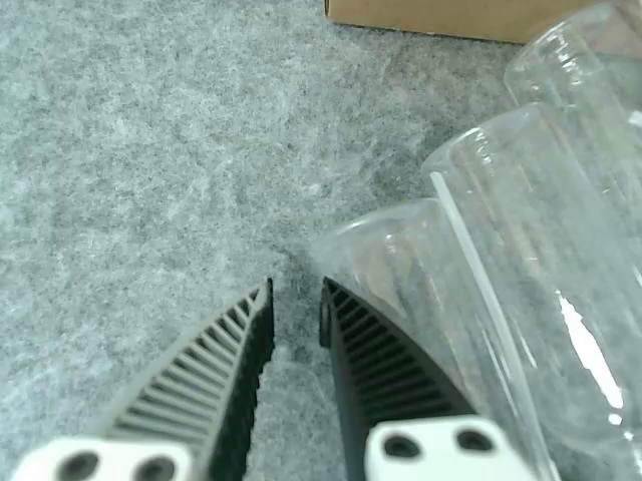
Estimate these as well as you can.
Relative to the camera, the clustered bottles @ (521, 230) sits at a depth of 169 mm.
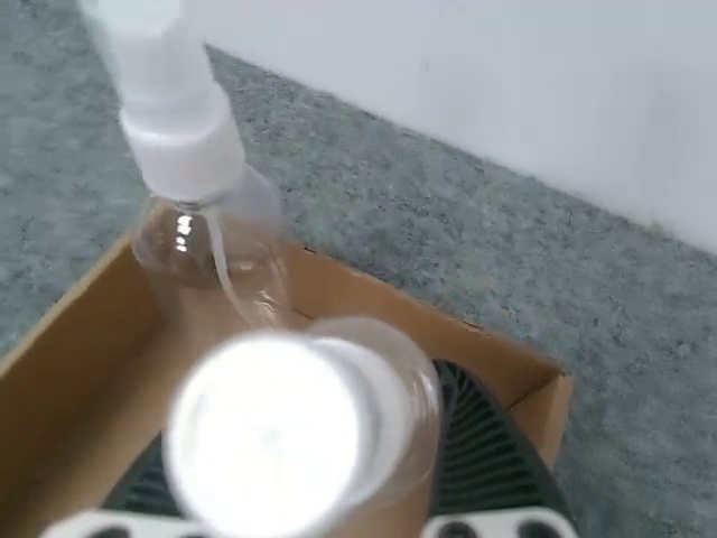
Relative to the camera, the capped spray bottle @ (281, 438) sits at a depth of 66 mm.
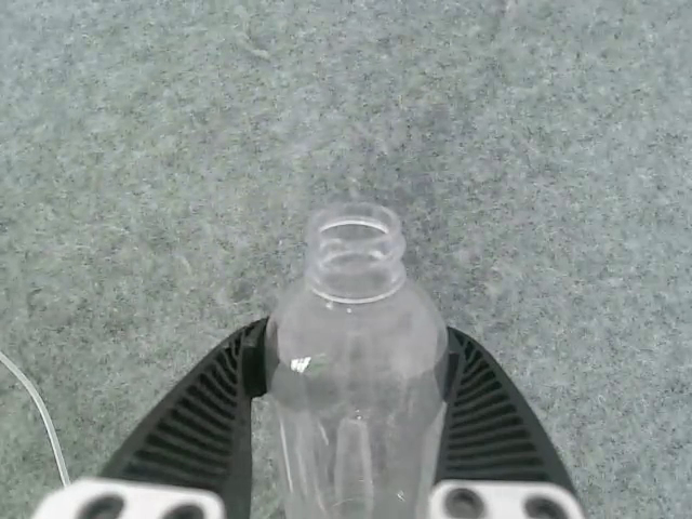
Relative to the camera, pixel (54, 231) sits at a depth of 283 mm.
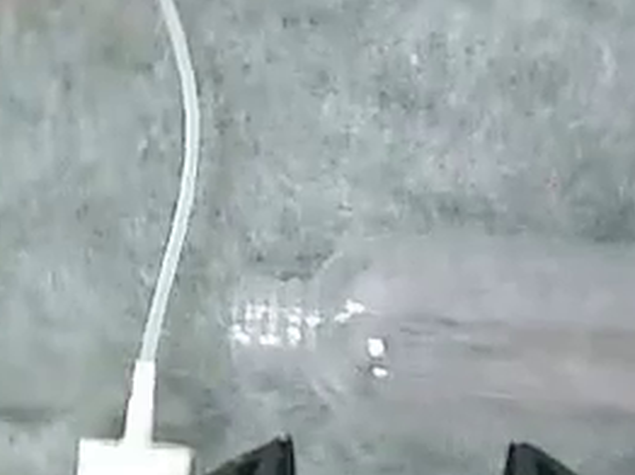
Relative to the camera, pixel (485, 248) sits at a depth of 257 mm.
